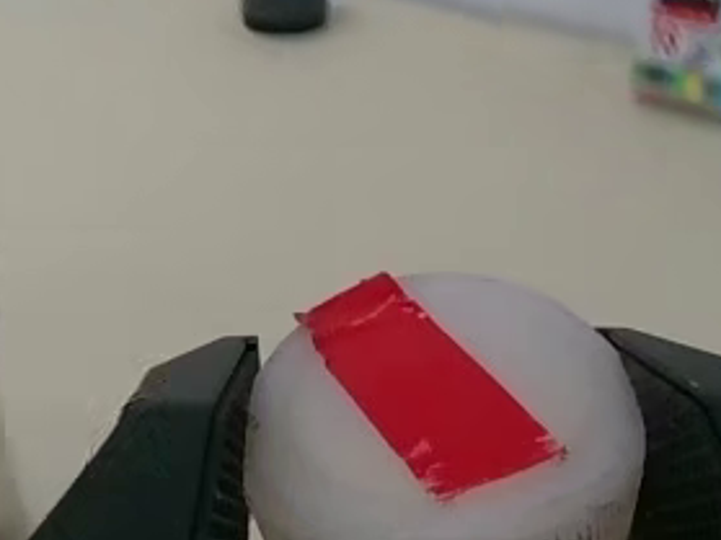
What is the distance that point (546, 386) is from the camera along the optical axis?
0.087 m

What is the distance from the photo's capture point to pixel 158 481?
0.232 feet

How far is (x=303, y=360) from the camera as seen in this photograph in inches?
3.67

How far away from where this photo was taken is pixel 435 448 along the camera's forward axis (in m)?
0.082

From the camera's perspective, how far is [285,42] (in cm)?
68.4

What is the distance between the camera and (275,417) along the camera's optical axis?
3.48 inches

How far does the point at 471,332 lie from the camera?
0.306 ft

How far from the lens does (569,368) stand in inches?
3.50

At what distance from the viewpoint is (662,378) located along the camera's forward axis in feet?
0.284

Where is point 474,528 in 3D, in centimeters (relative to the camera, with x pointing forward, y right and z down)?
(7.6, 0.8, 1.9)
